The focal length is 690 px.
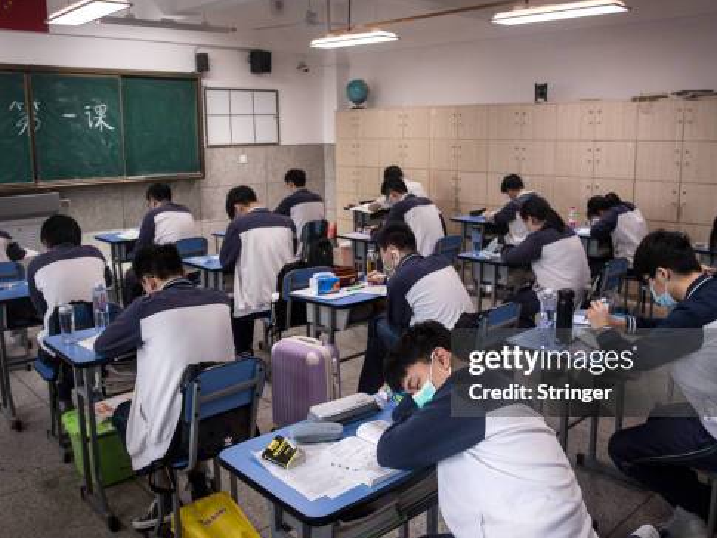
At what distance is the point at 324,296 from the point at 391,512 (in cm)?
244

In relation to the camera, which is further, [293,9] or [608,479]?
[293,9]

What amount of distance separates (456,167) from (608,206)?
10.2 feet

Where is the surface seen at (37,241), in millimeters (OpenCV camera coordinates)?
(-3576, -304, 7740)

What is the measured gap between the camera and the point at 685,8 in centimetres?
754

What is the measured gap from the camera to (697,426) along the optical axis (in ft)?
9.38

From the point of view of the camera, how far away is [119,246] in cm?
740

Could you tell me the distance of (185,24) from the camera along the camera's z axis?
849cm

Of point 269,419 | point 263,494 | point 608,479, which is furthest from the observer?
point 269,419

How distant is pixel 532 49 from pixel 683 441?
7.23m

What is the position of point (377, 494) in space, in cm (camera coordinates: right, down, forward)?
(6, 68, 208)

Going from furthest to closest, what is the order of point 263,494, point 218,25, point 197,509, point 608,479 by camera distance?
point 218,25, point 608,479, point 197,509, point 263,494

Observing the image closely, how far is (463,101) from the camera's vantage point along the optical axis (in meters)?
9.97

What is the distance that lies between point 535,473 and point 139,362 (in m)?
1.93

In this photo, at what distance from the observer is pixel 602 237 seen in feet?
22.7

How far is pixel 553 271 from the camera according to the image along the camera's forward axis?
514 centimetres

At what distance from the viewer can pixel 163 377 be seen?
2949 mm

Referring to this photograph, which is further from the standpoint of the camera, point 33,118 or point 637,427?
point 33,118

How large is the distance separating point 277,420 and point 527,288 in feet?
8.40

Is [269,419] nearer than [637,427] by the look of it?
No

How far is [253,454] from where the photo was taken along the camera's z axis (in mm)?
2320

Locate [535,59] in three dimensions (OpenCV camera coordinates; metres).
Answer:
(2.34, -2.75, 9.04)

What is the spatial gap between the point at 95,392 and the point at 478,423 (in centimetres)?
221
